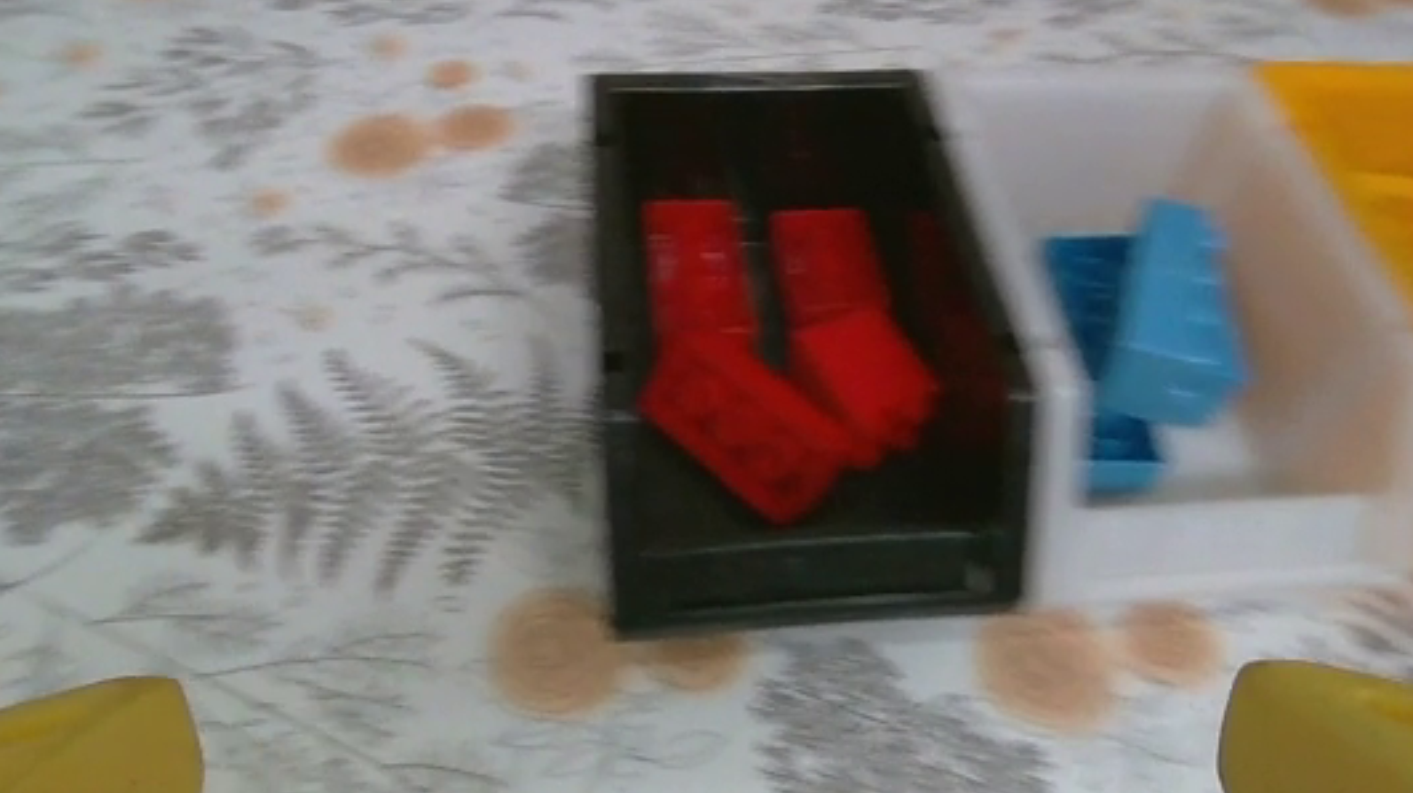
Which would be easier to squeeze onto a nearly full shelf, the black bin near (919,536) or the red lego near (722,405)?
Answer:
The red lego
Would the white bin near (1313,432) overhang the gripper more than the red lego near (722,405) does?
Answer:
Yes
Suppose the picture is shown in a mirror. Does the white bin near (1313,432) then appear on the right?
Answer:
No
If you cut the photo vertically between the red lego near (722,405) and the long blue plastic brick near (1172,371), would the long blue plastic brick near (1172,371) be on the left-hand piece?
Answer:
No
